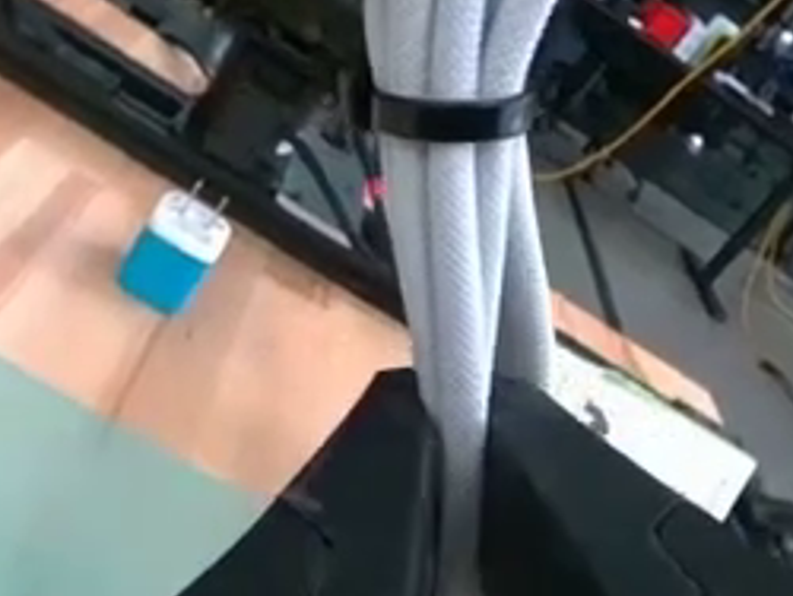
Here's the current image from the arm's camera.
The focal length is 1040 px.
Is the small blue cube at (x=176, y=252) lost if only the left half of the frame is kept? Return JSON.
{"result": "no"}

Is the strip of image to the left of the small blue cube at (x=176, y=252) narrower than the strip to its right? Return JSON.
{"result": "yes"}

